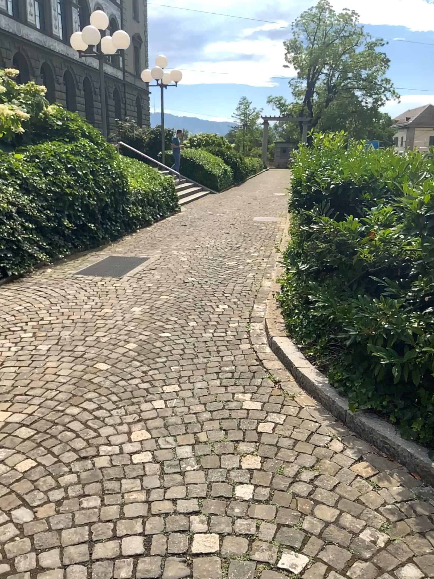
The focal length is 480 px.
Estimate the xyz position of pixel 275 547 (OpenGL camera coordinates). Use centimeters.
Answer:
(22, -99, -181)

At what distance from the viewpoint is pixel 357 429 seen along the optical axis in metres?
2.59

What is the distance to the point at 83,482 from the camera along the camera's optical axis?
2191 mm

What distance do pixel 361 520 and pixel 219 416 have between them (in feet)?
3.42

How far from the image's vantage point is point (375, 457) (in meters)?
2.36

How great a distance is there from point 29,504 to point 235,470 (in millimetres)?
912

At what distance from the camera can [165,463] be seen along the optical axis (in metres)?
2.34

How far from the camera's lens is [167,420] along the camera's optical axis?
2.75m

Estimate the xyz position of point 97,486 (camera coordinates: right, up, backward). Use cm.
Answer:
(-53, -91, -216)

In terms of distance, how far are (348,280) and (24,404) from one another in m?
2.22

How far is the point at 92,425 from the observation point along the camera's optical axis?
268 cm

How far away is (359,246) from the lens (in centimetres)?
305

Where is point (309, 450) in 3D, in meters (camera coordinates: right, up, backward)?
(0.47, -0.84, -2.43)

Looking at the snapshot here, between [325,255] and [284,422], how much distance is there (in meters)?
1.43

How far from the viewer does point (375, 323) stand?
2.76 meters

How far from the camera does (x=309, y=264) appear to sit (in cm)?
381

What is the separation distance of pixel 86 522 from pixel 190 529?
0.42m
